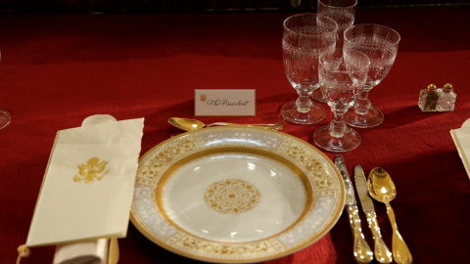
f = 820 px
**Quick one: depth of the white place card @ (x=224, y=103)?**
131 cm.

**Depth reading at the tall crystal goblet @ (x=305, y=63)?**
126 cm.

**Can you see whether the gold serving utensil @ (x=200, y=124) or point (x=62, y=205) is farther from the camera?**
The gold serving utensil @ (x=200, y=124).

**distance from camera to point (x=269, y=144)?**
118 cm.

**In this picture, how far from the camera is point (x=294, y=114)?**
132 cm.

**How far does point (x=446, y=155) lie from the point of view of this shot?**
123 cm.

